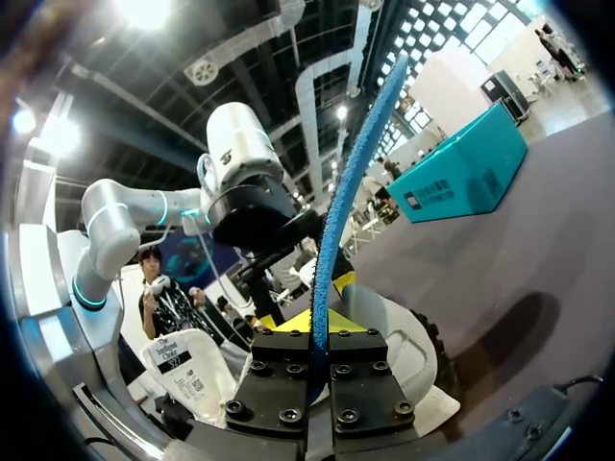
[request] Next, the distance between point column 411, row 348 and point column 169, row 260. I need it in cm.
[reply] 208
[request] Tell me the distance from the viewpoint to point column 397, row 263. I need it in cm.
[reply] 43
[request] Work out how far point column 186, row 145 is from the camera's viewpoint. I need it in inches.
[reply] 168
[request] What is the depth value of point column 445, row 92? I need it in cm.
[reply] 359
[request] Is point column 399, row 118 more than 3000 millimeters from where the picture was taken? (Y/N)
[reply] Y
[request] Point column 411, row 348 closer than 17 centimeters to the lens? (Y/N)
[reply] Y
